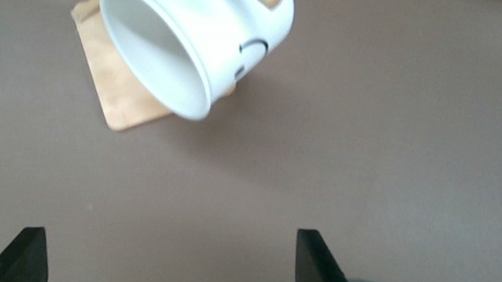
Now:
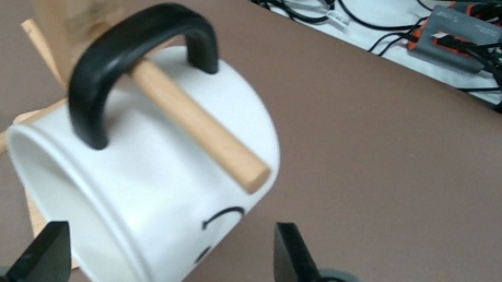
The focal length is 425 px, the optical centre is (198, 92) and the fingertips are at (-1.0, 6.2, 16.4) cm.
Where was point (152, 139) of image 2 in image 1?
out of view
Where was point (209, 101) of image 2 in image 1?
out of view
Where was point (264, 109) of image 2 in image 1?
out of view
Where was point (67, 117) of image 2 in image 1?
out of view
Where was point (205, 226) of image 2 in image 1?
[241, 50]
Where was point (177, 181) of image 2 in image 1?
[224, 17]
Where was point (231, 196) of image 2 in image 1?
[258, 30]
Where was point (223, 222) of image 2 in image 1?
[253, 51]
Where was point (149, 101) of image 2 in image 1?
out of view
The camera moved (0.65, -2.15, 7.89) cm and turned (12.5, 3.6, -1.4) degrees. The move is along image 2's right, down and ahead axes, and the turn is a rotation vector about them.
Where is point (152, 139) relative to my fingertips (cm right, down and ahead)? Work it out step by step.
Match in image 1: out of view, so can't triangulate
Depth ≈ 15.2 cm
Right of the camera = (x - centre x) · depth / focal length = (152 - 198) · 15.2 / 425 = -1.6 cm
Down from the camera = (y - centre y) · depth / focal length = (139 - 92) · 15.2 / 425 = 1.7 cm
From the fingertips = (right, down, depth) - fingertips = (-1.6, 1.7, 15.2) - (-1.0, 6.2, 16.4) = (-0.6, -4.5, -1.2) cm
Between the fingers? no
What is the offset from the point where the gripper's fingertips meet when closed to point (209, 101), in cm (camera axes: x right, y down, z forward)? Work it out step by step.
Match in image 1: out of view, so can't triangulate
Depth ≈ 16.7 cm
Right of the camera = (x - centre x) · depth / focal length = (209 - 198) · 16.7 / 425 = 0.4 cm
Down from the camera = (y - centre y) · depth / focal length = (101 - 92) · 16.7 / 425 = 0.4 cm
From the fingertips = (right, down, depth) - fingertips = (0.4, 0.4, 16.7) - (-1.0, 6.2, 16.4) = (1.4, -5.8, 0.3) cm
Between the fingers? no
